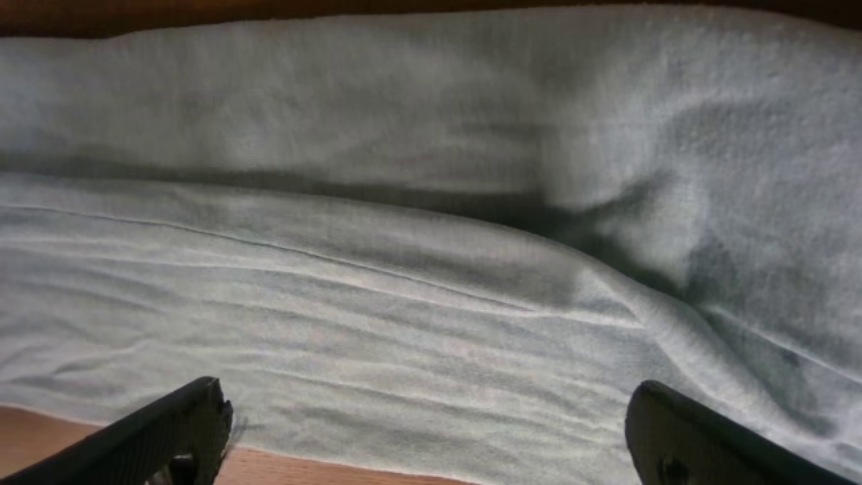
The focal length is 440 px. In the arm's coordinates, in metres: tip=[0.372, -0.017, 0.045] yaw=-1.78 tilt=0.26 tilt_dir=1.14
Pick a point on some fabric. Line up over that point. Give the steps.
Fabric: at (435, 222)
Going straight down, the gripper lands at: (469, 287)
Gap right in the image: about -0.011 m
Gap up in the image: about 0.021 m
Image right, in the arm's axes = (cos(yaw), sin(yaw)) = (cos(-1.78), sin(-1.78)) = (-0.208, -0.978)
Image up, in the arm's axes = (-sin(yaw), cos(yaw)) = (0.978, -0.208)
Move = gap right * image right + gap up * image up = -0.011 * (-0.208, -0.978) + 0.021 * (0.978, -0.208) = (0.023, 0.006) m
Target = tip + move = (0.372, -0.017) + (0.023, 0.006) = (0.395, -0.011) m
Distance to move = sqrt(0.023^2 + 0.006^2) = 0.024 m
Lined up already (within 0.02 m)? 0.024 >= 0.02, so no
